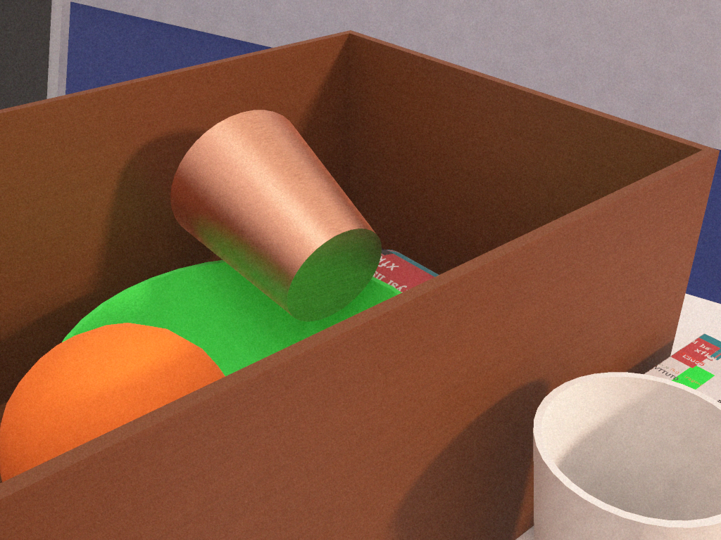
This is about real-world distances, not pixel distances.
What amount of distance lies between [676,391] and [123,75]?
302.3 centimetres

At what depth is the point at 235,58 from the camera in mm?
500

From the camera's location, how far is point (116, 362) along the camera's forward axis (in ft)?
0.912

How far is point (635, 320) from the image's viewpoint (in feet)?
1.308

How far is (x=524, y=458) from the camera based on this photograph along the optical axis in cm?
37.9

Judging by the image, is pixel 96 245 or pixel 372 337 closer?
pixel 372 337

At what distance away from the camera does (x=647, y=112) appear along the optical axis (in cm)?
261.1

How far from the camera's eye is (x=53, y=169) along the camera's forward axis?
45.1 centimetres

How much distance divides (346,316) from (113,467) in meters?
0.273

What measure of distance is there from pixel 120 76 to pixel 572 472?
2999mm

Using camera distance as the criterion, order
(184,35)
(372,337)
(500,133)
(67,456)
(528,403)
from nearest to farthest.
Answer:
(67,456) < (372,337) < (528,403) < (500,133) < (184,35)

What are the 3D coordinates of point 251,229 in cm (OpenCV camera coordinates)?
(-5.5, -2.0, 42.8)

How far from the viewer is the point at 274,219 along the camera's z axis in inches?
16.64

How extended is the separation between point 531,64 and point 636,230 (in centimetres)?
253.4

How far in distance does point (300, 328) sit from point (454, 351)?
7.95 inches

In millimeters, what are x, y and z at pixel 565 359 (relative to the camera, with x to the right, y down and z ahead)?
(89, 39, 367)

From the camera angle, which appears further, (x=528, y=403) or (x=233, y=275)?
(x=233, y=275)

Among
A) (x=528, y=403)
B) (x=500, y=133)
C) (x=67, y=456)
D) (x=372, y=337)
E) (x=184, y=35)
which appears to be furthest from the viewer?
(x=184, y=35)

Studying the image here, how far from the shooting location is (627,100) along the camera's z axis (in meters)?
2.632

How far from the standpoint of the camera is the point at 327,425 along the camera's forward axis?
275 mm

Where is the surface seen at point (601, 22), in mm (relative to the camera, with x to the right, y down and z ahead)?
(732, -751, 2578)

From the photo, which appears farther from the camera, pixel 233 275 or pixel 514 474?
pixel 233 275

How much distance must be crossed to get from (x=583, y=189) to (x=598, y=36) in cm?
234.0
